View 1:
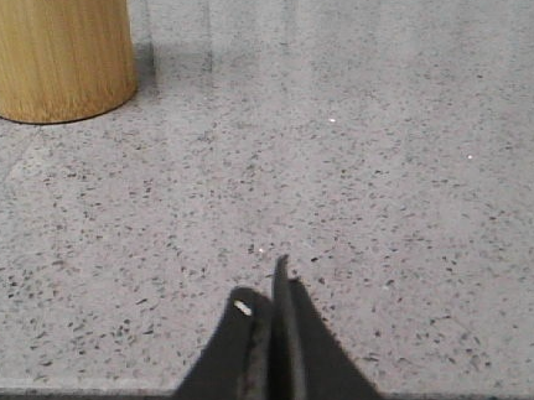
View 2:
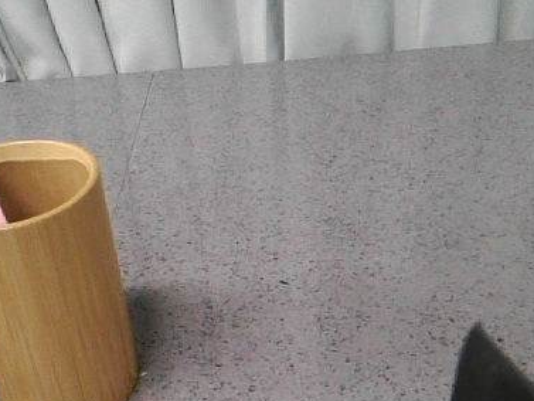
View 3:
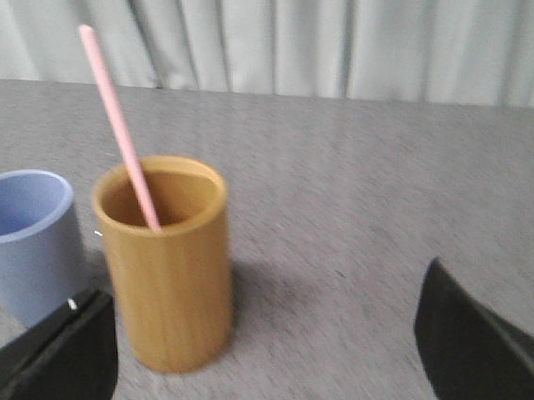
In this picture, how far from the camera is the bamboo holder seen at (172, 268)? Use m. The distance from the camera to the bamboo holder seen at (172, 268) is 0.274 m.
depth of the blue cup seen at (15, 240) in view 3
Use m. The blue cup seen at (15, 240) in view 3 is at a depth of 0.291 m.
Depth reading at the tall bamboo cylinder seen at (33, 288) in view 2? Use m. In camera coordinates, the tall bamboo cylinder seen at (33, 288) in view 2 has a depth of 0.292 m.
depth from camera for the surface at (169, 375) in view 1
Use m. Along the camera's viewing axis, the surface at (169, 375) in view 1 is 0.181 m out.
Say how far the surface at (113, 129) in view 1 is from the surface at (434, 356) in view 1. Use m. The straight-line distance between the surface at (113, 129) in view 1 and the surface at (434, 356) in view 1 is 0.193 m.
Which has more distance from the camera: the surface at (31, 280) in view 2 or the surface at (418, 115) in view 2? Of the surface at (418, 115) in view 2 and the surface at (31, 280) in view 2, the more distant from the viewpoint is the surface at (418, 115) in view 2.
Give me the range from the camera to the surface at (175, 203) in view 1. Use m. Looking through the camera, the surface at (175, 203) in view 1 is about 0.251 m away.
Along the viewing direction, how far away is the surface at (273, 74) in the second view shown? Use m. The surface at (273, 74) in the second view shown sits 0.718 m from the camera.
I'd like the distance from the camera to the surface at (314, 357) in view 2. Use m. The camera sees the surface at (314, 357) in view 2 at a depth of 0.386 m.
